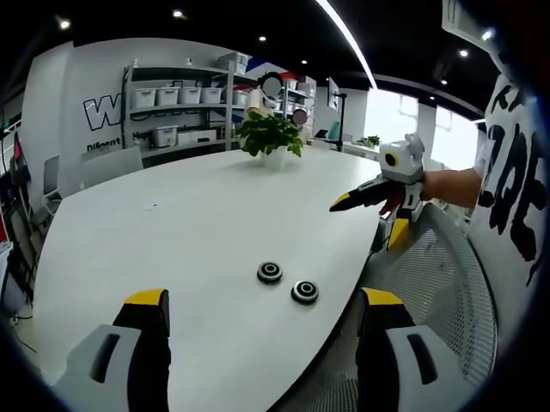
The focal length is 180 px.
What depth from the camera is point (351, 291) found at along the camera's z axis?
281mm

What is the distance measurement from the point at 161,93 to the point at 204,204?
6.323ft

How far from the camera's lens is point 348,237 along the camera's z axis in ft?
1.41

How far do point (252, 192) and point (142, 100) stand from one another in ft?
6.24

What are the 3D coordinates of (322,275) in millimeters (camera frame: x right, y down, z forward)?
(96, 125, 318)

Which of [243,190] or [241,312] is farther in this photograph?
[243,190]

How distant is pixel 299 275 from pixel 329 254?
9.6cm

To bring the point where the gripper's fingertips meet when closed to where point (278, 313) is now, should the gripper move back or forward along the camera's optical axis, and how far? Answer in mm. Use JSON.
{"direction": "forward", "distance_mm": 128}

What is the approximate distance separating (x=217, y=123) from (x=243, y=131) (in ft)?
7.29

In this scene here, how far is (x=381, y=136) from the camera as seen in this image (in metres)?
4.10

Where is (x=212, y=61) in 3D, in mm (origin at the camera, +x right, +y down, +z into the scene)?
(-1007, -2512, 2218)

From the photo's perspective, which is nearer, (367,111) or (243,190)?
(243,190)

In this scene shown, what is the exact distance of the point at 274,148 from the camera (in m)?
0.88

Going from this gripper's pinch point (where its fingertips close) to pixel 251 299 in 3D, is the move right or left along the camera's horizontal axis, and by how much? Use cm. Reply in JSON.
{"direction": "left", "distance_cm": 3.6}

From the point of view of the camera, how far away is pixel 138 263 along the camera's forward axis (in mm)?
298

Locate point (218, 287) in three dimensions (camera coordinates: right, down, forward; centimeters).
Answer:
(-9.1, 13.4, 28.1)

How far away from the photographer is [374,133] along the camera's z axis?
416.9cm

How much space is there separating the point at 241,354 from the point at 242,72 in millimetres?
3174

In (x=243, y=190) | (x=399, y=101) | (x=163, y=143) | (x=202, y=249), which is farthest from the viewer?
(x=399, y=101)

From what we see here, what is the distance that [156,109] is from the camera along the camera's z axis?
1.52 metres

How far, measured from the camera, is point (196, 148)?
2546 mm

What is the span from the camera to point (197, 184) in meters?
0.71

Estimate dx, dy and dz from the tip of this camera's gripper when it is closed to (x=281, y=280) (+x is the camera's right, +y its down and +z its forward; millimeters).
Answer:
(13, 68, 190)

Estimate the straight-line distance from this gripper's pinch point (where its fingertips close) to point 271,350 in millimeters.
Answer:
150

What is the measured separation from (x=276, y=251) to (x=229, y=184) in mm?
422

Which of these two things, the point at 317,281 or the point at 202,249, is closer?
the point at 317,281

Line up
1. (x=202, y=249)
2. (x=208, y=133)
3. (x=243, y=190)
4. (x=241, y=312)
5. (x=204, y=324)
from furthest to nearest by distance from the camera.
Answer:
(x=208, y=133), (x=243, y=190), (x=202, y=249), (x=241, y=312), (x=204, y=324)
